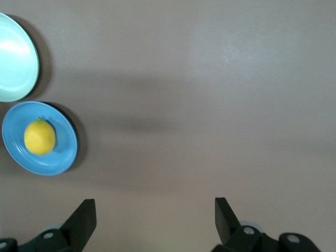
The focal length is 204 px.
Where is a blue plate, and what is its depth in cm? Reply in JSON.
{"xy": [64, 157], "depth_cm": 53.4}
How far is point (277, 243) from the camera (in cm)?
10.0
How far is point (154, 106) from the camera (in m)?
0.477
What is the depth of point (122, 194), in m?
0.556
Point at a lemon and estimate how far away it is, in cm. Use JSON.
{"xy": [39, 136], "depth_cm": 47.3}
